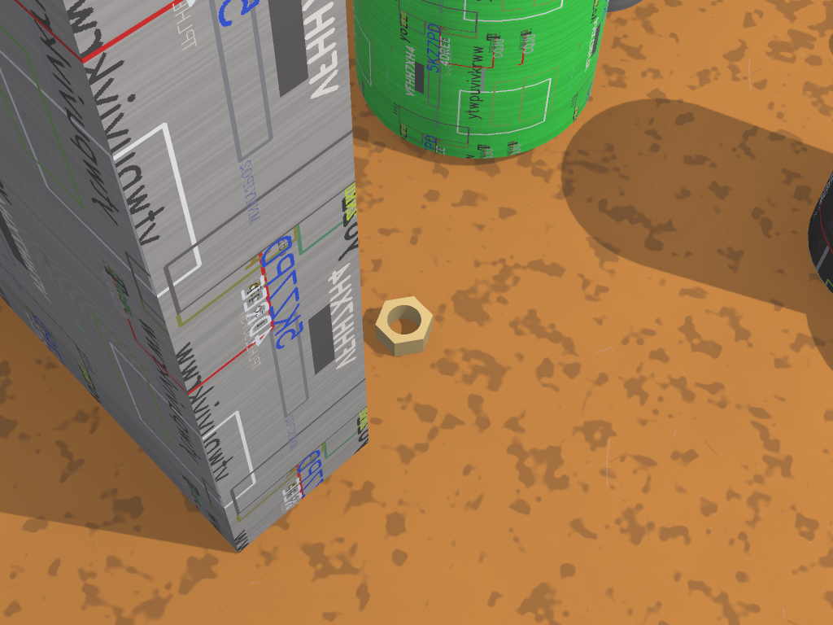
**Question:** How far apart, point to point, are the nut at <403, 312> and pixel <220, 256>, in inches? Use a full sentence.
**Answer:** The nut at <403, 312> and pixel <220, 256> are 6.2 in apart.

**Question:** How far apart, point to point, are pixel <368, 198> and pixel <292, 504>, in inches? Use a full sentence.
**Answer:** Pixel <368, 198> and pixel <292, 504> are 4.5 in apart.

**Question:** How far apart, point to point, are pixel <287, 271> and pixel <595, 4>, in inches? Use a full sentence.
**Answer:** Pixel <287, 271> and pixel <595, 4> are 6.7 in apart.

